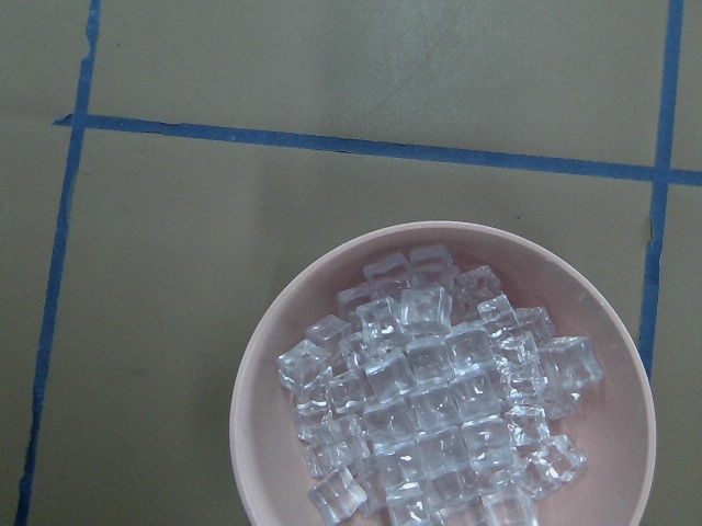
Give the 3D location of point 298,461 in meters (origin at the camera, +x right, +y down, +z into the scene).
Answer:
(-0.032, 0.119, 0.300)

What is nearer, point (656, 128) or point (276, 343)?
point (276, 343)

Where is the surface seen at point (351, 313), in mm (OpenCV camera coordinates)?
(-1, 31, 295)

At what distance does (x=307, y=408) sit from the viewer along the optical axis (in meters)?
0.299

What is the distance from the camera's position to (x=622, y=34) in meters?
0.342

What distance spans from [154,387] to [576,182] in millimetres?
320

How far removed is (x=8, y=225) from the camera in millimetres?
364

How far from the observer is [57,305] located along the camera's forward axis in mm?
359

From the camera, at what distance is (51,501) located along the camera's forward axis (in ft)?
1.157

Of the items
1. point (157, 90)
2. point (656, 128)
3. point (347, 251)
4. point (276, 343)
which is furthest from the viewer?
point (157, 90)

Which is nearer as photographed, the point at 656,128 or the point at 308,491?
the point at 308,491

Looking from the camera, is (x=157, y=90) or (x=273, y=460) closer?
(x=273, y=460)

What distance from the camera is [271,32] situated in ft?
1.174

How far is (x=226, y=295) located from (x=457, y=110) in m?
0.204

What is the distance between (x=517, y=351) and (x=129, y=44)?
336 millimetres

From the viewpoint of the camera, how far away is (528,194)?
0.341 m

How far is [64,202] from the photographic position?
362 millimetres

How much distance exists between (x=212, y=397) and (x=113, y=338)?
8.2 cm

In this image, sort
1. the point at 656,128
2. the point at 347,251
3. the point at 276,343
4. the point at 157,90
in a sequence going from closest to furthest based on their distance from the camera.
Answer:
the point at 347,251, the point at 276,343, the point at 656,128, the point at 157,90

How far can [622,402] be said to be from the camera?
255 millimetres

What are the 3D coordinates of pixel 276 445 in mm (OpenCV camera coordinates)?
(-43, 105, 289)

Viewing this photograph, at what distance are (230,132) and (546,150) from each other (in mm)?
217

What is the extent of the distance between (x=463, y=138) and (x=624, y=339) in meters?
0.169
